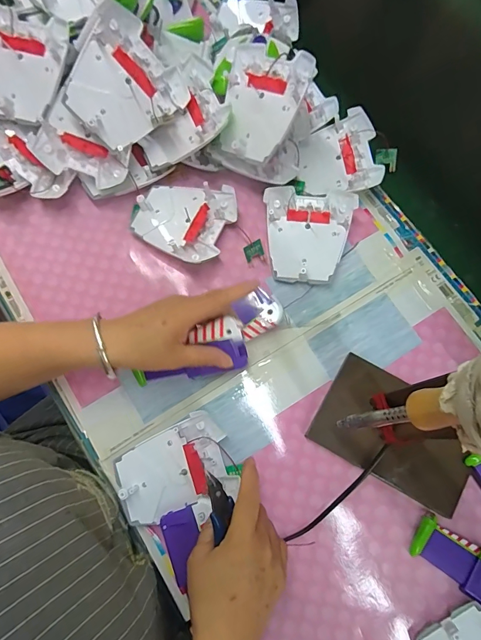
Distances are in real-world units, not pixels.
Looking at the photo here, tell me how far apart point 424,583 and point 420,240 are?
0.366m

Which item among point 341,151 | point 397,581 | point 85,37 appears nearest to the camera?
point 397,581

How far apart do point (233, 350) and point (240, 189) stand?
0.213 meters

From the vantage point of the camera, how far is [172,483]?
0.348 meters

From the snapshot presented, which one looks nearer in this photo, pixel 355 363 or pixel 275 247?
pixel 355 363

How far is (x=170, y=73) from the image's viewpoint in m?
0.430

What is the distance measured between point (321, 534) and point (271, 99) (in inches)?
17.48

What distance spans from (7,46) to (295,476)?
534mm

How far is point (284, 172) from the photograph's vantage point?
443mm

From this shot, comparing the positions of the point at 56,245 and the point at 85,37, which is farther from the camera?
the point at 56,245

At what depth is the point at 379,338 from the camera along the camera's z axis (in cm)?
40.5

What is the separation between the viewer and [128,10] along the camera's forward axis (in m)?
0.401

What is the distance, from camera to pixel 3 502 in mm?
234

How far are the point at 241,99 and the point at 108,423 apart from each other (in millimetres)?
374

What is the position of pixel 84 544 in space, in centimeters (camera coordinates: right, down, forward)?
(-10.8, 15.9, 25.1)

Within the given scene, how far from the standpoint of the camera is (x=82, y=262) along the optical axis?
45.1 centimetres

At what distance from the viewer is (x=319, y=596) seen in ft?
1.050

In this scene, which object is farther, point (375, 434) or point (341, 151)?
point (341, 151)

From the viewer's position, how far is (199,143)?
0.427 meters

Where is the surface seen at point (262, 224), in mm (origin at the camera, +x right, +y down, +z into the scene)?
(29, -108, 452)

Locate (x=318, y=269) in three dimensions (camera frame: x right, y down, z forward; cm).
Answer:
(9.0, -5.3, 42.0)

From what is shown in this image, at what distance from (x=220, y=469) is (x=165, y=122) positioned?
374 mm

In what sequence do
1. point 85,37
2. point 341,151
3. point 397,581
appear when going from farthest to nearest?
point 341,151
point 85,37
point 397,581
